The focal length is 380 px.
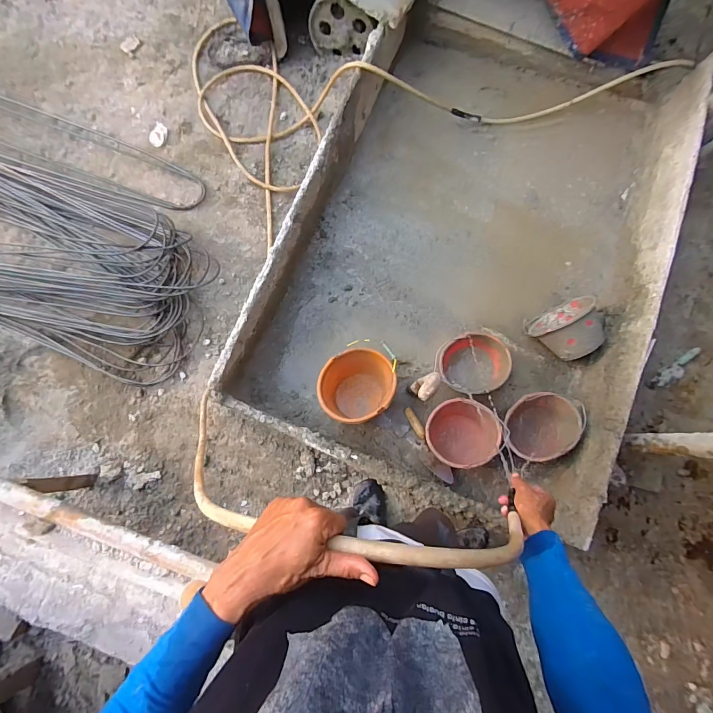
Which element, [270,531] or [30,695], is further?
[30,695]

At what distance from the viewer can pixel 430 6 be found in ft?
5.848

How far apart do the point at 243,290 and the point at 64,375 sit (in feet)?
2.694

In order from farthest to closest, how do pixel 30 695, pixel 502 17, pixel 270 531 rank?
1. pixel 502 17
2. pixel 30 695
3. pixel 270 531

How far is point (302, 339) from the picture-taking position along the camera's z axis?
1.564 meters

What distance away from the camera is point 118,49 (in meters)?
2.063

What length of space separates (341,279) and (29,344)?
1341 mm

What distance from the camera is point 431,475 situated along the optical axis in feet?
4.485

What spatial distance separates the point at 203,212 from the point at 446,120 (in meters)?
1.139

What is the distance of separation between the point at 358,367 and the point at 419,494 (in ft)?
1.551

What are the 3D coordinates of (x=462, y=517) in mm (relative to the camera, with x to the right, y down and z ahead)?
(349, 533, 1244)

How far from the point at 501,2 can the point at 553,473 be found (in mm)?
1996

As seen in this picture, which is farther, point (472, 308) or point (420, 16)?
point (420, 16)

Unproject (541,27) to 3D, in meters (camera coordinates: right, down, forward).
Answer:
(0.828, -1.461, 1.771)

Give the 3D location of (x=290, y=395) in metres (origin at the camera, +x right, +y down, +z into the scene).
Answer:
(-0.256, 0.154, 1.486)

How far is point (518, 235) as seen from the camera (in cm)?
168.3

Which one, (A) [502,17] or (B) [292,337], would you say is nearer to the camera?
(B) [292,337]

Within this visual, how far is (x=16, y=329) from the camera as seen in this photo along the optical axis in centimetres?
163.1

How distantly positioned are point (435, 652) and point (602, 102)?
230.7 cm

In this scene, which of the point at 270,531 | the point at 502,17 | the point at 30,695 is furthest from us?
the point at 502,17

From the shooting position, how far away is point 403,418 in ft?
4.796

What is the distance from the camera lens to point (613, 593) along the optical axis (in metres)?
1.335

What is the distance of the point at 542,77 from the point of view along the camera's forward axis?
193.0 cm
